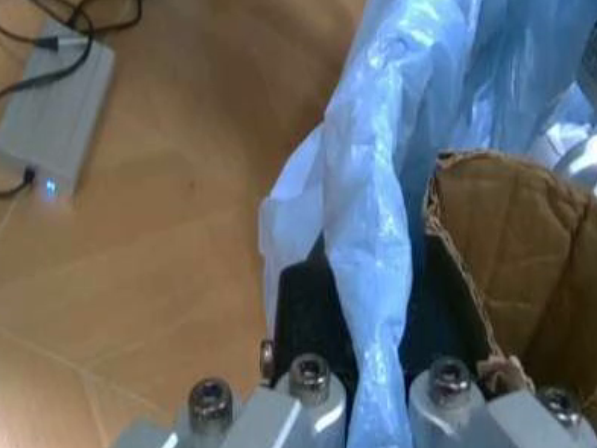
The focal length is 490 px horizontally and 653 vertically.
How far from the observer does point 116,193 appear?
37.77 inches

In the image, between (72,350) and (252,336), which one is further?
(252,336)

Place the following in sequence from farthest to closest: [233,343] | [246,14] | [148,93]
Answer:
[246,14]
[148,93]
[233,343]

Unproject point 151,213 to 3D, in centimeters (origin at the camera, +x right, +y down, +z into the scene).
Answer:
(-28.7, -1.4, 97.5)

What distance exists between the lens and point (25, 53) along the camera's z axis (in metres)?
0.99

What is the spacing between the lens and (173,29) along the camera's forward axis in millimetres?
1175

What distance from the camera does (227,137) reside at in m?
1.12

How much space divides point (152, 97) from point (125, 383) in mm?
472

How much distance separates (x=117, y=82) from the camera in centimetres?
105.3

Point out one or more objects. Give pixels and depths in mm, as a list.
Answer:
- power brick (55, 114): 923 mm

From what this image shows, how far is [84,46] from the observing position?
0.99 meters

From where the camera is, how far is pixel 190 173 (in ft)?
3.43

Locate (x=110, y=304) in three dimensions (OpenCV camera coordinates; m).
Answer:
(-0.332, 0.108, 0.875)

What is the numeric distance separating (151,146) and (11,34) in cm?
30.9

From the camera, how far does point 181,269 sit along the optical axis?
0.96 m

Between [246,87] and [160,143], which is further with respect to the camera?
[246,87]

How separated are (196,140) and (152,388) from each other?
1.381 feet

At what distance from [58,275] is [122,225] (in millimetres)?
133
